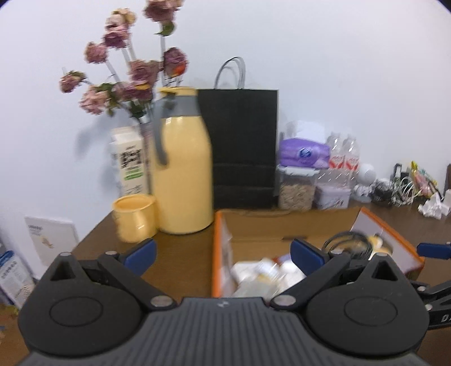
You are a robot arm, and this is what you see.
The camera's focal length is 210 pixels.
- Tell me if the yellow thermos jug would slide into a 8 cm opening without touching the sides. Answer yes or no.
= no
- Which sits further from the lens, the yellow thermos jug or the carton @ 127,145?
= carton
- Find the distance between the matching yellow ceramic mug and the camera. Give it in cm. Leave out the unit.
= 38.7
